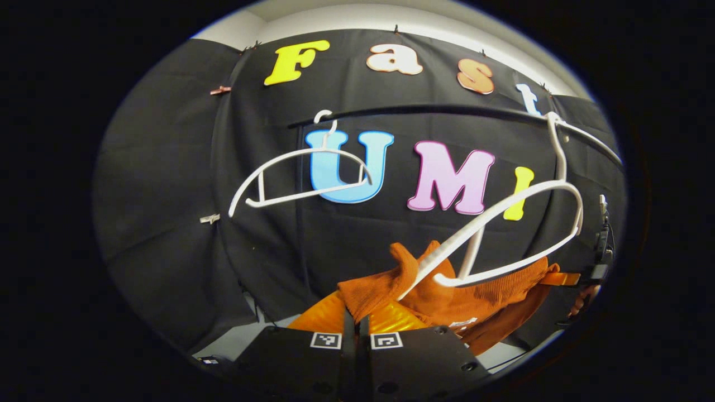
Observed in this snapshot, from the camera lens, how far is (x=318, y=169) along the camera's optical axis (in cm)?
67.3

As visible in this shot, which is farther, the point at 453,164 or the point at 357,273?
the point at 357,273

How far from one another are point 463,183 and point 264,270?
1142 millimetres

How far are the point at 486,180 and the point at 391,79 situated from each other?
24.18 inches

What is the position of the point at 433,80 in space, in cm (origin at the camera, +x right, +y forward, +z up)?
(31.1, 50.9, 57.8)

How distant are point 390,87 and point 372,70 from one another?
119 millimetres

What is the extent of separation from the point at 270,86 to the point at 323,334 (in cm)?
92.7

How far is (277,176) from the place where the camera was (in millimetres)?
704

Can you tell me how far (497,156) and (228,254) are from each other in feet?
4.903

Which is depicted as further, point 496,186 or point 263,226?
point 263,226

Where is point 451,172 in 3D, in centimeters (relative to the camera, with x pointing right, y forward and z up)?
(37.4, 62.6, 14.7)

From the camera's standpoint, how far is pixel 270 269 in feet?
2.892

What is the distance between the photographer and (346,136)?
626 mm

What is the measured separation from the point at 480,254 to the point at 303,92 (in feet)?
3.840

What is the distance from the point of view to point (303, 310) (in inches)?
38.33

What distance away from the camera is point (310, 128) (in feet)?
2.038

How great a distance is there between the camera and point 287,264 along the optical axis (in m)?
0.851

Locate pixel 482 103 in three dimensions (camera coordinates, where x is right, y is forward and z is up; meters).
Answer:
(0.535, 0.498, 0.492)

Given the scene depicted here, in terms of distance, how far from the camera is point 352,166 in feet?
2.181

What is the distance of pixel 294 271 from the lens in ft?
2.838

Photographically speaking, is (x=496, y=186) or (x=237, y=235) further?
(x=237, y=235)
